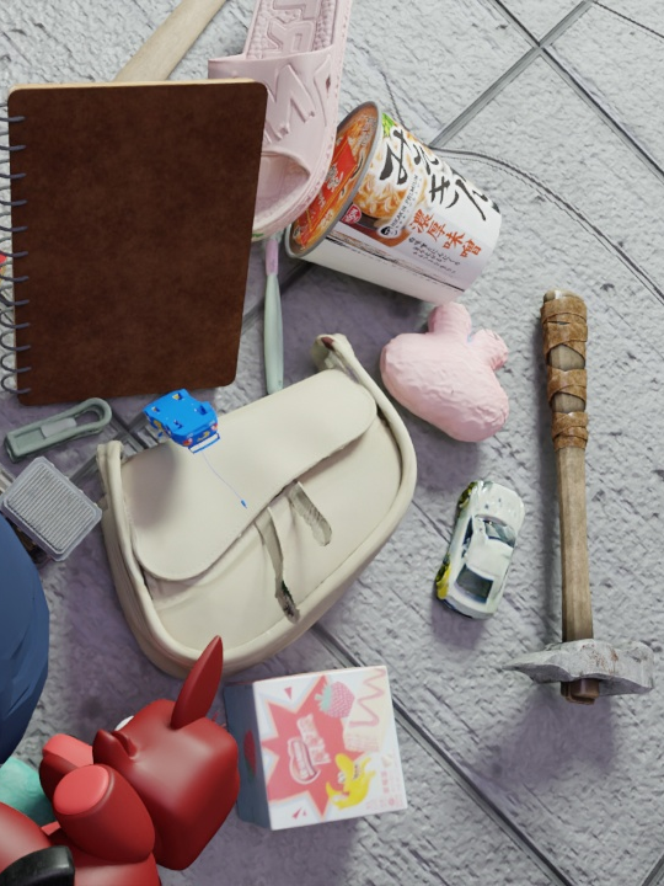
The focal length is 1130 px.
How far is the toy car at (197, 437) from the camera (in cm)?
73.6
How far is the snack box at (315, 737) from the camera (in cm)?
74.6
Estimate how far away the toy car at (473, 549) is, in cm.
83.2
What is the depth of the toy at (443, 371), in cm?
84.9
